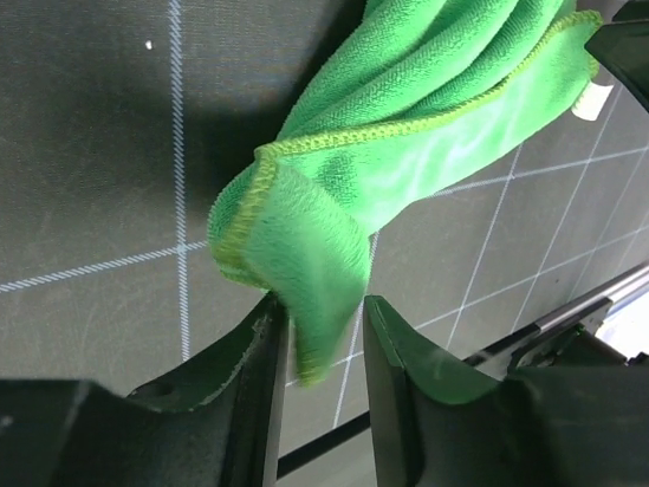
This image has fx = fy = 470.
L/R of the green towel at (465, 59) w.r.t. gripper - Right.
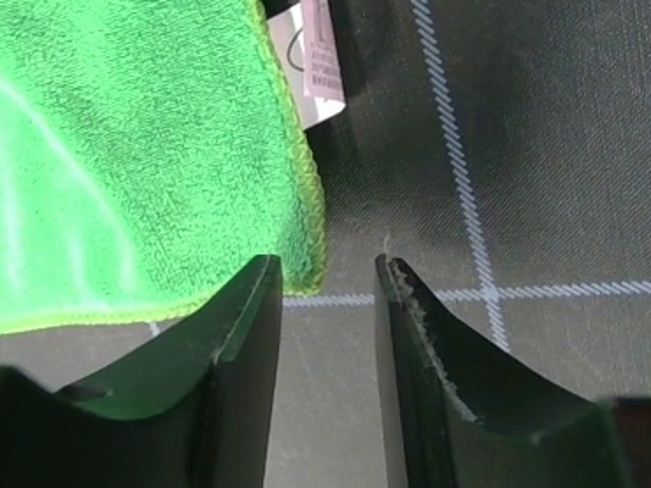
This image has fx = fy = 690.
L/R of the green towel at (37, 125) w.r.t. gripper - Left.
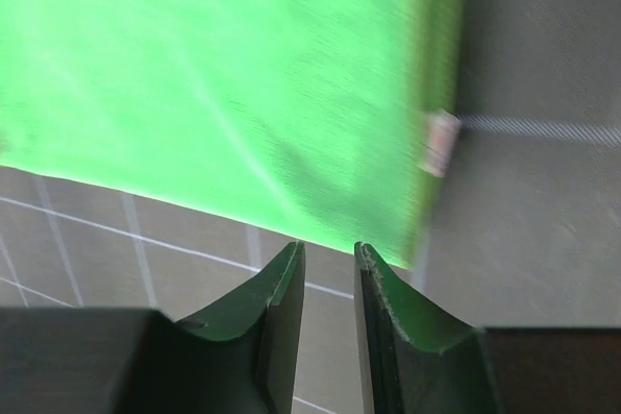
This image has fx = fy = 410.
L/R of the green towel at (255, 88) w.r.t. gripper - Left.
